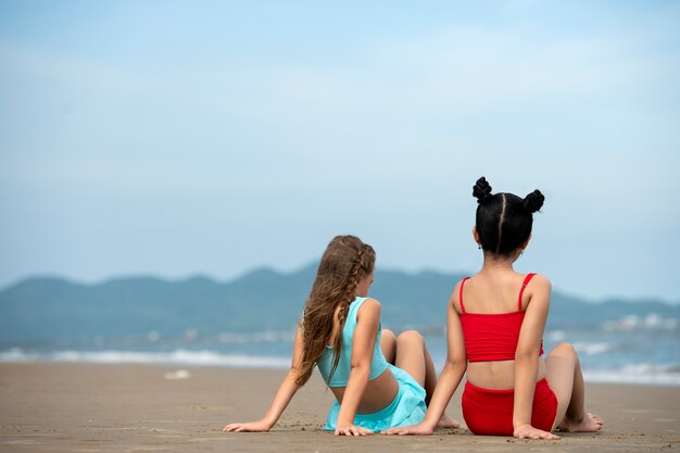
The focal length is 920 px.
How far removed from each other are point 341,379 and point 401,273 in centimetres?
5202

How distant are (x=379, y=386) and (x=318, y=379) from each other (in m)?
7.38

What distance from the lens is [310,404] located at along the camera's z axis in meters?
8.71

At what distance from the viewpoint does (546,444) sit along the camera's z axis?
4586 millimetres

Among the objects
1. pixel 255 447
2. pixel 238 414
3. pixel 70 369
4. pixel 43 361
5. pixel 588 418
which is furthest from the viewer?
pixel 43 361

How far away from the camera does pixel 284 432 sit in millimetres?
5453

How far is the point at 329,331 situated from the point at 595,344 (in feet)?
62.6

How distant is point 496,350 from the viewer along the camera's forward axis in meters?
4.97

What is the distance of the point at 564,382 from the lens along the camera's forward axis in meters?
5.20

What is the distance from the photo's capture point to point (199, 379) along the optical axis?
12.7 m

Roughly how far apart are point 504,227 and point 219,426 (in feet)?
8.82

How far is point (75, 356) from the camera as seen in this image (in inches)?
914

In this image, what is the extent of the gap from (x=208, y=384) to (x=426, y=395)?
240 inches

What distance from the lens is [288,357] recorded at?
21.8 meters

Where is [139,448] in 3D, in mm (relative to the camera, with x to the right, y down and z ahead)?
(-1003, 1109, 4621)

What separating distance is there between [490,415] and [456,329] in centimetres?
51

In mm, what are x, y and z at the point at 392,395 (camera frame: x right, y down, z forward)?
(315, 1013, 5520)

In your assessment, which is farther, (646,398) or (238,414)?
(646,398)

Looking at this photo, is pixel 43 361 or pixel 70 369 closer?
pixel 70 369

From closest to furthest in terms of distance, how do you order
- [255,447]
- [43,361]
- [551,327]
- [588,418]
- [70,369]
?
[255,447]
[588,418]
[70,369]
[43,361]
[551,327]

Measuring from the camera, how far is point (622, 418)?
7.43 metres

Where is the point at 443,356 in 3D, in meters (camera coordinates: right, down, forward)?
(2.31, 2.91, 20.59)

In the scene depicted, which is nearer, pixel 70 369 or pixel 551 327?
pixel 70 369
